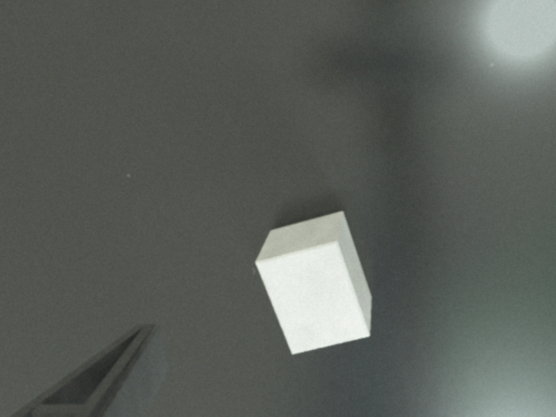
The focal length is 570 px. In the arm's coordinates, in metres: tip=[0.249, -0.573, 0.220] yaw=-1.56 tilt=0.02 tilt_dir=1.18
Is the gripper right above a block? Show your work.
Block: at (316, 283)
Where the gripper would land: (397, 126)
Error right in the picture ~ -0.042 m
Error up in the picture ~ -0.073 m
Picture right, in the arm's axes = (cos(yaw), sin(yaw)) = (cos(-1.56), sin(-1.56)) = (0.011, -1.000)
Picture up, in the arm's axes = (-sin(yaw), cos(yaw)) = (1.000, 0.011)
Move = error right * picture right + error up * picture up = -0.042 * (0.011, -1.000) + (-0.073) * (1.000, 0.011) = (-0.073, 0.041) m
Target = tip + move = (0.249, -0.573) + (-0.073, 0.041) = (0.176, -0.532) m
Length of the move = sqrt((-0.073)**2 + 0.041**2) = 0.084 m
Lined up (within 0.02 m)? 0.084 >= 0.02, so no
